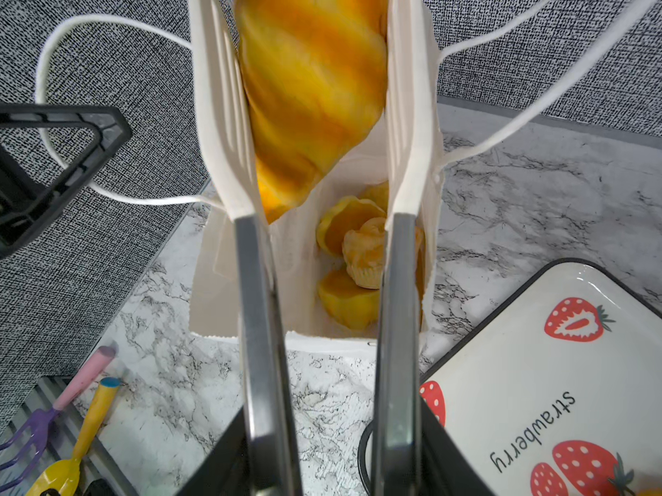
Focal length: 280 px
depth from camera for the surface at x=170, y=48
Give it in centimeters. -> It's roughly 48.8 centimeters from the lens.
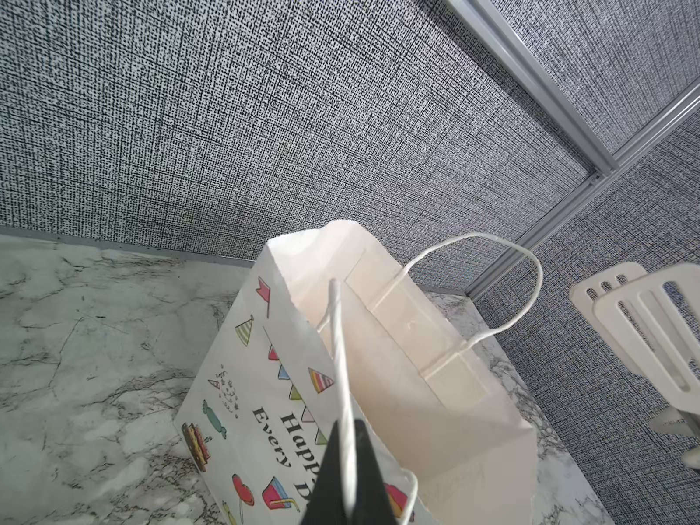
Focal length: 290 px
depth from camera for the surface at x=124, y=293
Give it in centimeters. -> It's roughly 37.3 centimeters from the lens.
